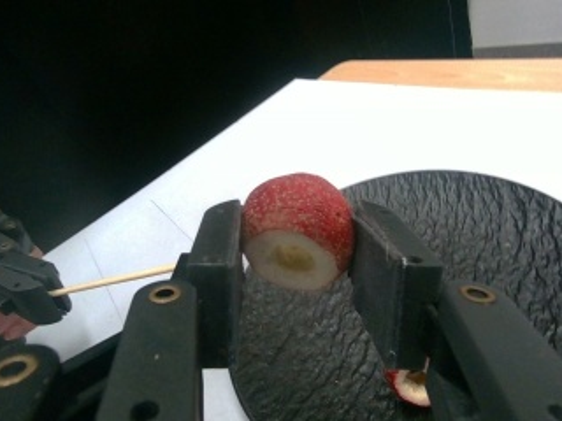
Operator: From this vantage point, how far off is the spot at (x=4, y=148) (millimetres)?
Robot: 729 mm
Operator: Check whether the distance from the camera to the spot at (x=218, y=164) is below 300 mm.
Robot: no
Operator: What's the straight distance from the spot at (x=497, y=211) over to the spot at (x=369, y=235) (millimetres)?
Robot: 190 mm
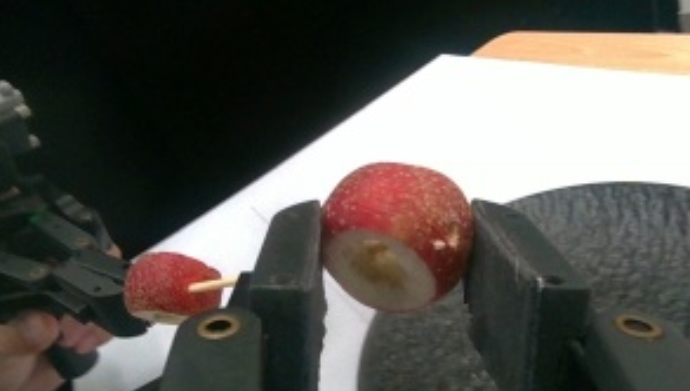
Operator: From this vantage point, how far off is the spot at (x=460, y=121) (millimetres)?
Robot: 471 mm
Operator: Check whether the distance from the camera to the spot at (x=425, y=363) is below 200 mm.
Robot: no
Operator: What's the straight distance from the spot at (x=50, y=363) over to the spot at (x=679, y=182) (millimetres)?
Robot: 374 mm
